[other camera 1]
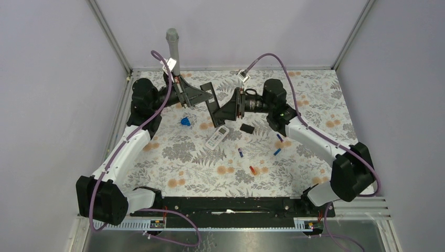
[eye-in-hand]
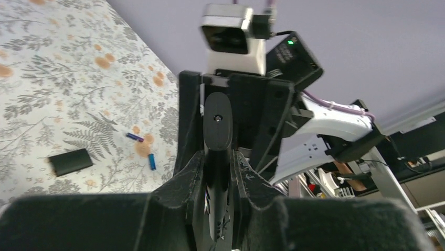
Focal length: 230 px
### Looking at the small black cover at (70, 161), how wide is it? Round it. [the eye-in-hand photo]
approximately 4 cm

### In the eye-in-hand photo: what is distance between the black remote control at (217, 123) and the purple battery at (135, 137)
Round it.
approximately 49 cm

